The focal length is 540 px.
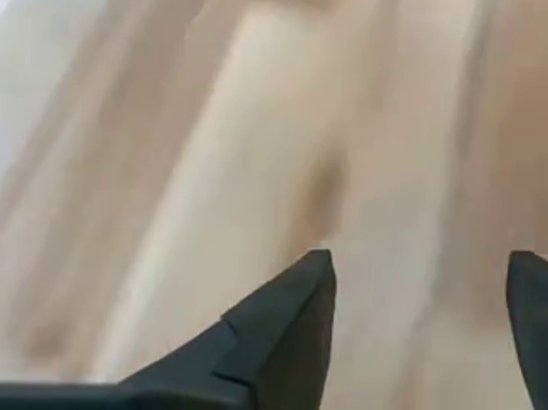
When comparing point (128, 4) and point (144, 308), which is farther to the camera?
point (128, 4)

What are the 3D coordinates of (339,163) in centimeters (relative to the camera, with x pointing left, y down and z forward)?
(-2.3, -1.5, 18.8)

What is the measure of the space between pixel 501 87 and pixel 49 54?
17.0 centimetres

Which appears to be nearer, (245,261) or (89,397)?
(89,397)

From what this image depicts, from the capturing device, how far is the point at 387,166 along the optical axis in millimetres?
185

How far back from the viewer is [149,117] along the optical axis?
20.3 cm

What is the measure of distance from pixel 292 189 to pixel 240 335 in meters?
0.117

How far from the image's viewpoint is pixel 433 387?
15.7cm

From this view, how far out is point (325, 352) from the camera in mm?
94

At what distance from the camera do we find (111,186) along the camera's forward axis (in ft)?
0.639

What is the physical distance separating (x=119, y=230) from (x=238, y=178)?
41 mm

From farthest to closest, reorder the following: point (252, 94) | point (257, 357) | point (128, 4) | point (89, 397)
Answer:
point (128, 4)
point (252, 94)
point (257, 357)
point (89, 397)

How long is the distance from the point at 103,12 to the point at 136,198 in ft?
0.269

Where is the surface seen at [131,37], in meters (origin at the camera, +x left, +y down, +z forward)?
(0.053, -0.064, 0.218)

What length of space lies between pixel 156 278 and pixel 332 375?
0.206ft

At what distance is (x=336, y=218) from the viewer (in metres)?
0.181

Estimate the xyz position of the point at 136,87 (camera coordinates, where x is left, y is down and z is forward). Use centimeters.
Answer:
(4.9, -4.3, 20.9)

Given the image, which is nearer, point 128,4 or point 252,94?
point 252,94

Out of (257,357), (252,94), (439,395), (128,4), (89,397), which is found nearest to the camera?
(89,397)

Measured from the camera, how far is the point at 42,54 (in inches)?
8.62

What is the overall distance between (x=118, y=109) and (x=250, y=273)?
0.079 metres

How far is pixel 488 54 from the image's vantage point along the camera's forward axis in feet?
0.648

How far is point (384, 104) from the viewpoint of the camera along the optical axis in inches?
7.65
